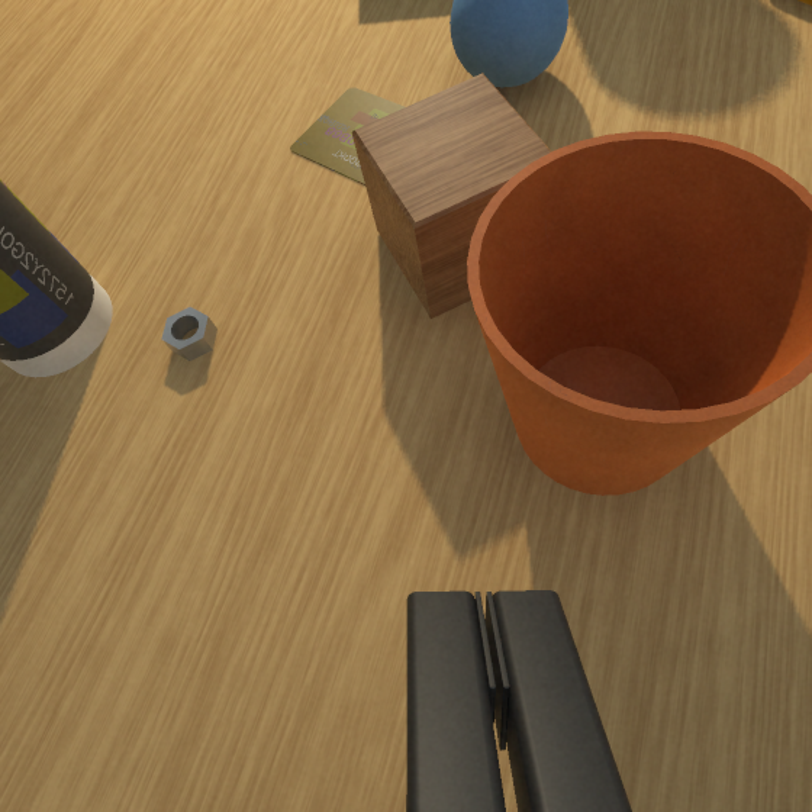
Query: How far is the cube at [441, 180] from the tool's pointing line, up or down, in the wrist camera image?
A: down 5.5 cm B: up 5.5 cm
Result: B
Query: Is the gripper currently to the right of the nut at [186, 325], so that it must move left?
A: Yes B: No
Result: A
Query: Is the cup at [641, 300] on the gripper's line, within 5 cm?
A: No B: Yes
Result: A
Query: The ball at [508, 36]: lateral and vertical shift needed to align the TCP?
A: right 3.4 cm / down 11.3 cm B: left 3.4 cm / up 11.3 cm C: right 3.4 cm / up 11.3 cm D: left 3.4 cm / down 11.3 cm
Result: C
Query: So how far away from us is the cup at [641, 300] in this picture?
A: 45.2 cm B: 21.8 cm C: 31.4 cm D: 65.0 cm
Result: B
Query: Tell me if the tool tip is pointed at the spot at pixel [496, 551] with no more than 5 cm of miss.
A: Yes B: No
Result: B
Query: Work out how far left or right the spot at pixel [54, 601] is from the claw.
A: right 14.4 cm B: left 14.4 cm
Result: B
